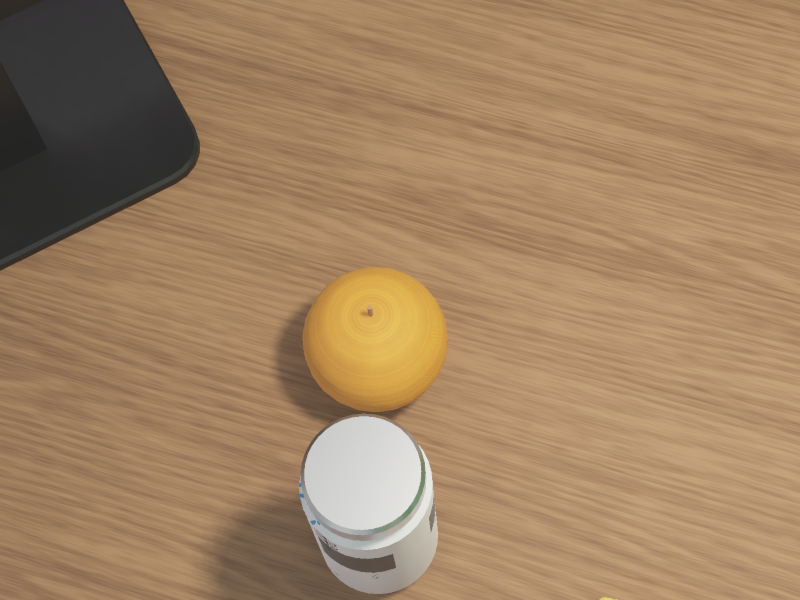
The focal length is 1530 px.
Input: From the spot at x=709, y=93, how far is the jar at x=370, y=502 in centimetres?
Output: 36.1 cm
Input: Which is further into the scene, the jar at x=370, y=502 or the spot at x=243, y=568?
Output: the spot at x=243, y=568
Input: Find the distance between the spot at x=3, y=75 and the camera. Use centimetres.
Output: 82.5 cm
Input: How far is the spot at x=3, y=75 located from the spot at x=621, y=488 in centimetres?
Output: 39.9 cm
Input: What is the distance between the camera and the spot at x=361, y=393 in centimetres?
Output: 79.4 cm
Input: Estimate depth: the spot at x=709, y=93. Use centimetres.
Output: 90.8 cm
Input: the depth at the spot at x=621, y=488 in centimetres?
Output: 82.0 cm
